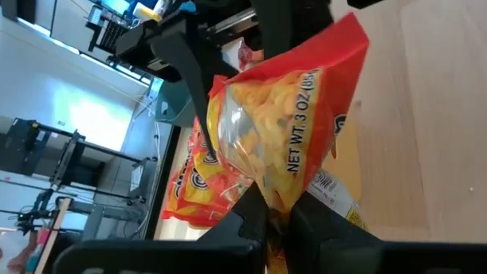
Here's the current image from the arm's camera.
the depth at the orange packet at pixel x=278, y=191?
Roughly 80 mm
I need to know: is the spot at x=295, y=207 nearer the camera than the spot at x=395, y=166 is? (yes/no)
Yes
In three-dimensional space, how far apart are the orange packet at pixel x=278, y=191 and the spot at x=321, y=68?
Roughly 40 mm
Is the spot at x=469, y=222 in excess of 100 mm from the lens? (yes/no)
Yes
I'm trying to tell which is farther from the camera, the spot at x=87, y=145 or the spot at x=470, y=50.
The spot at x=87, y=145
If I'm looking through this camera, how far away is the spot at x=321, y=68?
Roughly 80 mm
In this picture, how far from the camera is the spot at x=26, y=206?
Roughly 2912 mm
